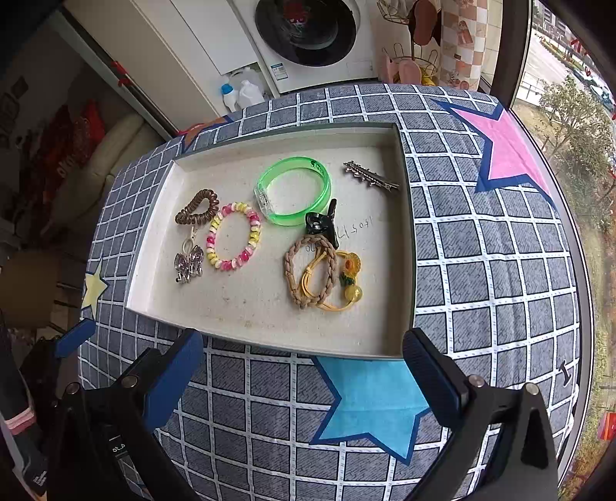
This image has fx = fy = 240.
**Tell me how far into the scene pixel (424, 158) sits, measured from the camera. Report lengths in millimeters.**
around 205 millimeters

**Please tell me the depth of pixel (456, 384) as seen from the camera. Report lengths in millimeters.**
around 62 millimeters

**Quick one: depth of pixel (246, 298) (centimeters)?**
around 20.8 centimeters

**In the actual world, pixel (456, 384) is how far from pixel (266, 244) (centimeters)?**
around 18.8 centimeters

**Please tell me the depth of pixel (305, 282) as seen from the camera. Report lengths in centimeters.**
around 19.1 centimeters

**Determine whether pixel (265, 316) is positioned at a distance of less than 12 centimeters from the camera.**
no

